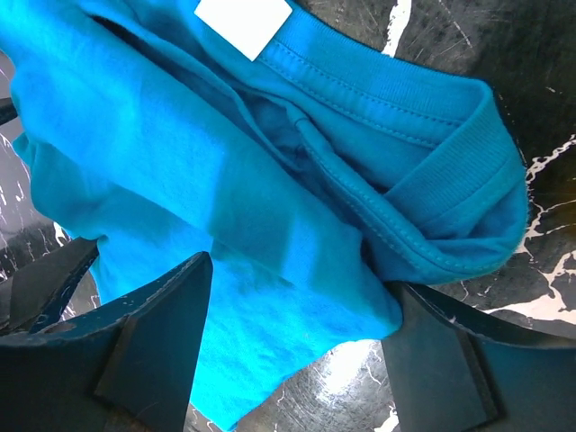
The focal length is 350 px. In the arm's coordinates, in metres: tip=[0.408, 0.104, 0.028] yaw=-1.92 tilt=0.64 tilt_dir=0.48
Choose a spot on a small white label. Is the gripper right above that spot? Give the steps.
Small white label: pixel (248, 22)
Where the gripper would land: (287, 265)
Error right in the image ≈ -0.017 m
Error up in the image ≈ 0.092 m
Image right, in the arm's axes = (cos(yaw), sin(yaw)) = (cos(-1.92), sin(-1.92)) = (-0.342, -0.940)
Image up, in the arm's axes = (-sin(yaw), cos(yaw)) = (0.940, -0.342)
Move = error right × image right + error up × image up = -0.017 × (-0.342, -0.940) + 0.092 × (0.940, -0.342) = (0.092, -0.015) m
New position = tip + move = (0.408, 0.104) + (0.092, -0.015) = (0.500, 0.089) m
Distance to move = √(0.092² + (-0.015)²) = 0.093 m
Lined up (within 0.02 m)? 0.093 ≥ 0.02, so no
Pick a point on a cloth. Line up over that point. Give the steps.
Cloth: pixel (333, 168)
Where the gripper would land: (287, 265)
Error right in the image ≈ 0.021 m
Error up in the image ≈ 0.047 m
Image right, in the arm's axes = (cos(yaw), sin(yaw)) = (cos(-1.92), sin(-1.92)) = (-0.342, -0.940)
Image up, in the arm's axes = (-sin(yaw), cos(yaw)) = (0.940, -0.342)
Move = error right × image right + error up × image up = 0.021 × (-0.342, -0.940) + 0.047 × (0.940, -0.342) = (0.037, -0.036) m
New position = tip + move = (0.408, 0.104) + (0.037, -0.036) = (0.445, 0.068) m
Distance to move = √(0.037² + (-0.036)²) = 0.052 m
Already lined up (within 0.02 m)? 0.052 ≥ 0.02, so no
